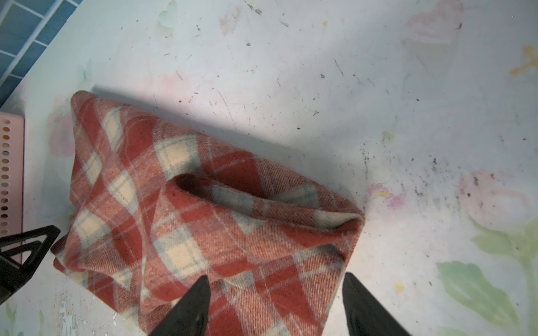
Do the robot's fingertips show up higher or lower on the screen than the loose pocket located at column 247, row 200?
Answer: Lower.
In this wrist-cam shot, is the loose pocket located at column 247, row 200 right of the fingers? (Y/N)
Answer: N.
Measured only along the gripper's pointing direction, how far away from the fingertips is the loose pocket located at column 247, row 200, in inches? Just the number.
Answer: 2.4
